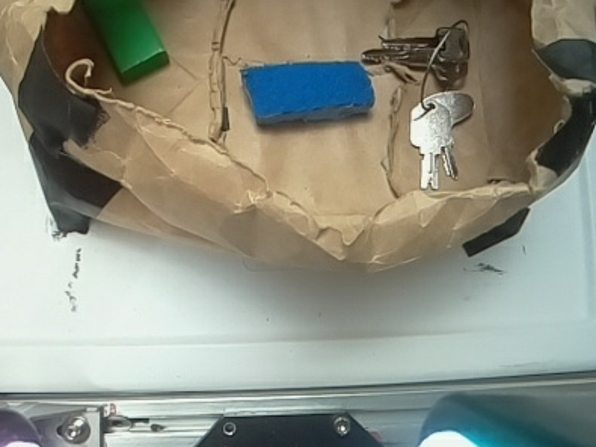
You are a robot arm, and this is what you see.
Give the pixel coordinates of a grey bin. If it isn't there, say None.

None

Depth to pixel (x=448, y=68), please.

31.4 centimeters

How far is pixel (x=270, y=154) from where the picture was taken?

29.5 centimeters

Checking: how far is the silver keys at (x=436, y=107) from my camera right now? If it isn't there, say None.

31.0 centimeters

